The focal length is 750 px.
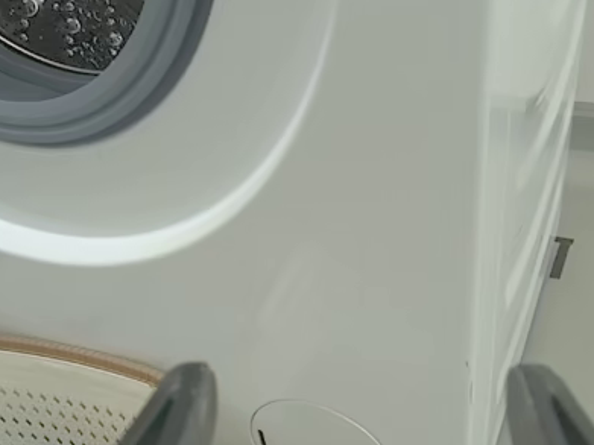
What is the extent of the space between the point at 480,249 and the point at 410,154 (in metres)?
0.062

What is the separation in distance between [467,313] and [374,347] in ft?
0.208

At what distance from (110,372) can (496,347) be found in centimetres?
26.5

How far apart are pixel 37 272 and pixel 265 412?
18.0cm

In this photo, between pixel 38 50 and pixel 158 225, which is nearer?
pixel 158 225

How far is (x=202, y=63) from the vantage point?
0.395m

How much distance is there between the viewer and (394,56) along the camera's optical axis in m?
0.331

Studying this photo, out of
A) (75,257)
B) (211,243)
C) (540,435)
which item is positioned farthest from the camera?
(75,257)

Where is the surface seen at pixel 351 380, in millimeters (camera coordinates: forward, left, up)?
(452, -33, -96)

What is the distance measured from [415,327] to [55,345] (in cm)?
27.8

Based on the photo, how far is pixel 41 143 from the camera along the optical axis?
1.558 ft

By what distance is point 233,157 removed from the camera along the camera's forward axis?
0.413 meters

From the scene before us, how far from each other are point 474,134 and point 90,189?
0.823ft

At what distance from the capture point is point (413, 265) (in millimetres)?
386

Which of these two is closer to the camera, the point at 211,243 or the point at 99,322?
the point at 211,243

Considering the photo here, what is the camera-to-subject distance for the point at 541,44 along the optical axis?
0.443 metres

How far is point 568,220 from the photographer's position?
87.8 centimetres

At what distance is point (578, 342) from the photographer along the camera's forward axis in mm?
702

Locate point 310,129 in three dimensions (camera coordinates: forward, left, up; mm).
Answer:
(365, -6, 44)

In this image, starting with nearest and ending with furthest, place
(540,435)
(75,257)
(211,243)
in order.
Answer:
(540,435) < (211,243) < (75,257)

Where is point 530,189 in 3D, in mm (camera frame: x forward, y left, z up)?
(523, -162, 23)

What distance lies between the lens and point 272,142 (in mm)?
390
